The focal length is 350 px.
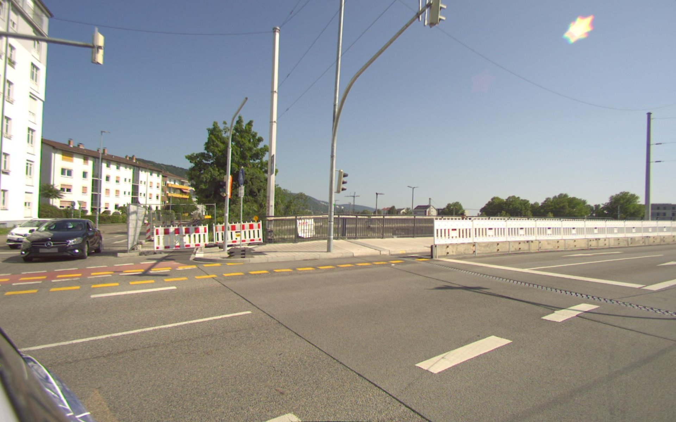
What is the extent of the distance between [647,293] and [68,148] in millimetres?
87286

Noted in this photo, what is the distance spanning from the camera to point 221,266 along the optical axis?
1106 cm

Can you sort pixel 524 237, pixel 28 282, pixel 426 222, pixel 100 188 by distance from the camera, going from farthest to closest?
pixel 100 188 → pixel 426 222 → pixel 524 237 → pixel 28 282

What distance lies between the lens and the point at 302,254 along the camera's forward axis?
13.6m

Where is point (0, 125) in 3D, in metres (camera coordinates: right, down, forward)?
(-25.43, -6.29, 26.85)

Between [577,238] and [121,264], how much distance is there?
20.5m

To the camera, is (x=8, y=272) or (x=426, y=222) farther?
(x=426, y=222)

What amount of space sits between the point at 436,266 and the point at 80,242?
12527 mm

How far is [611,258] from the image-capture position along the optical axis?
45.2ft

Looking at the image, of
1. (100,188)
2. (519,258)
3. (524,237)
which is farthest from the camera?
(100,188)

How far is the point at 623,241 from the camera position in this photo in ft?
65.6

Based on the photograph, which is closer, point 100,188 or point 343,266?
point 343,266

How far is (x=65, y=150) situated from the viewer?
6535cm

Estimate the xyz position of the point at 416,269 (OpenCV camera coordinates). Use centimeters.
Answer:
(250, 174, 1044)

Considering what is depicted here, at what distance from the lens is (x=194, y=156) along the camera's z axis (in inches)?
1310

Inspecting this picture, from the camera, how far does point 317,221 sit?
1864 centimetres

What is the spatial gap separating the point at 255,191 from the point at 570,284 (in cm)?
2497

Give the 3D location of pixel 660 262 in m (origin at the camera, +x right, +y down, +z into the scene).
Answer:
(11.79, 1.84, 12.65)

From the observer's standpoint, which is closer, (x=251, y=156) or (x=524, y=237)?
(x=524, y=237)

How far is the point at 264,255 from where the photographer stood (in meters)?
13.3

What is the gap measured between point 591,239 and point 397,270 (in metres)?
14.1

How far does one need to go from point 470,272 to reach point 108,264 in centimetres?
1115

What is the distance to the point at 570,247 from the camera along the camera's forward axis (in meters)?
17.4
